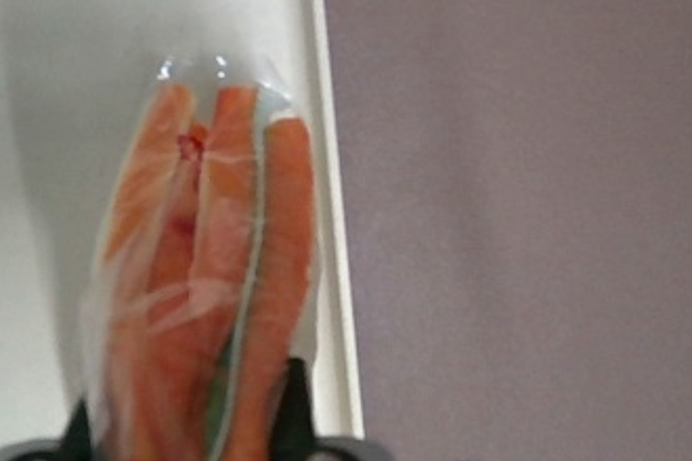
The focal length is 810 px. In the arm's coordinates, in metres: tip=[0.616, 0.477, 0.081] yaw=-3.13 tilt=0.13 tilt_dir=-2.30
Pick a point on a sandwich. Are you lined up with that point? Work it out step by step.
Sandwich: at (202, 306)
Where the gripper would land: (206, 395)
Gap right in the picture ≈ 0.000 m
Gap up in the picture ≈ 0.021 m
Picture right, in the arm's axes = (cos(yaw), sin(yaw)) = (cos(-3.13), sin(-3.13)) = (-1.000, -0.012)
Picture up, in the arm's axes = (-sin(yaw), cos(yaw)) = (0.012, -1.000)
Move = gap right * picture right + gap up * picture up = 0.000 * (-1.000, -0.012) + 0.021 * (0.012, -1.000) = (0.000, -0.021) m
New position = tip + move = (0.616, 0.477) + (0.000, -0.021) = (0.616, 0.456) m
Distance to move = sqrt(0.000^2 + (-0.021)^2) = 0.021 m
Lined up (within 0.02 m)? 0.021 >= 0.02, so no
